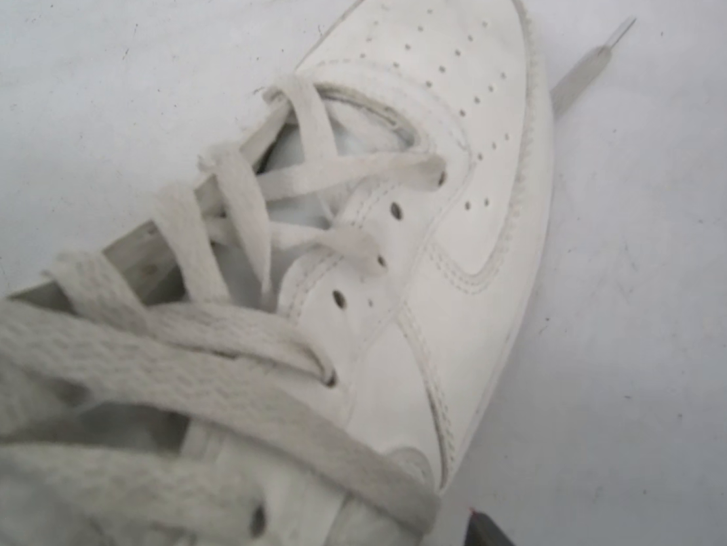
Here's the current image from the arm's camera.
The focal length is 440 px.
Prompt: Which is nearer to the camera, would you say: the shoe near [432, 239] or the surface at [320, 341]?
(A) the surface at [320, 341] (B) the shoe near [432, 239]
Response: (A) the surface at [320, 341]

Prompt: Need depth of the surface at [354, 44] from the camera.
(A) 52.3 centimetres (B) 14.1 centimetres (C) 27.1 centimetres
Response: (B) 14.1 centimetres

Prompt: Is the surface at [707, 405] nearer to the camera than the surface at [315, 127], or the other way round?
(A) the surface at [315, 127] (B) the surface at [707, 405]
Response: (A) the surface at [315, 127]

Prompt: The surface at [428, 214] and the surface at [590, 401]: which is further from the camera?
(A) the surface at [428, 214] (B) the surface at [590, 401]
Response: (B) the surface at [590, 401]

Prompt: The surface at [653, 430] is how far from the camera?
(A) 5.5 centimetres (B) 10.9 centimetres (C) 15.3 centimetres (D) 7.8 centimetres
Response: (C) 15.3 centimetres

